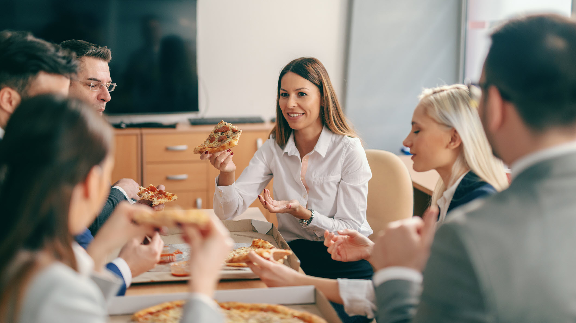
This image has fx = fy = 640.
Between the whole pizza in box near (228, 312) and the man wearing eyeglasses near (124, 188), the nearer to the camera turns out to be the whole pizza in box.
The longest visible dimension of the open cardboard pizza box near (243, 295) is forty-four centimetres.
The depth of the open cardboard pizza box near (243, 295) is one hundred twenty-eight centimetres.
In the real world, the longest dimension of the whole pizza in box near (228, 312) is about thirty-seven centimetres.
